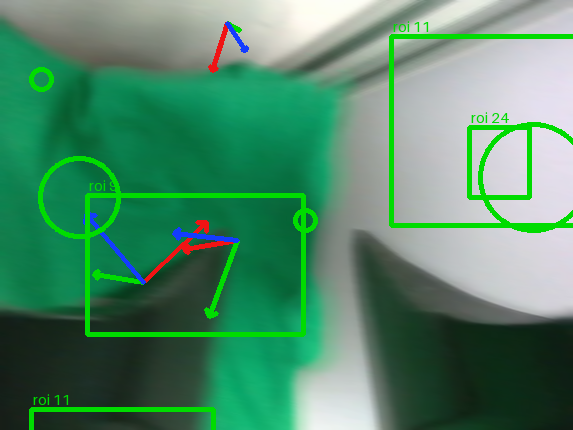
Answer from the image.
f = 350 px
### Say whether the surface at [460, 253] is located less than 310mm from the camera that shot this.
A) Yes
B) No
A) Yes

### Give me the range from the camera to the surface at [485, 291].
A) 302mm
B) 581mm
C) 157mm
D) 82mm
C) 157mm

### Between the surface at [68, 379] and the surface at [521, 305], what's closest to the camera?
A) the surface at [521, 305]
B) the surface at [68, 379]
B) the surface at [68, 379]

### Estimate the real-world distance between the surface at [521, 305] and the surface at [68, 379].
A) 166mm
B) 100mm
A) 166mm

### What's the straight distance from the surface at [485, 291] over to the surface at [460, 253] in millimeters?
21mm

